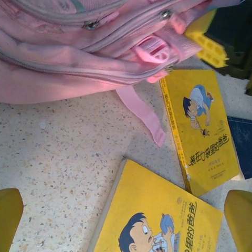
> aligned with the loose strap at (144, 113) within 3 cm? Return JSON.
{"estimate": false}
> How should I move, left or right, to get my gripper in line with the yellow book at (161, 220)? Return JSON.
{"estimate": "right"}
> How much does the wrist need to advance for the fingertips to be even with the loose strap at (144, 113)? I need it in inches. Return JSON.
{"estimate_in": 7.8}
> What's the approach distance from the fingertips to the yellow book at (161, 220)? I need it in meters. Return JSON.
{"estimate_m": 0.116}
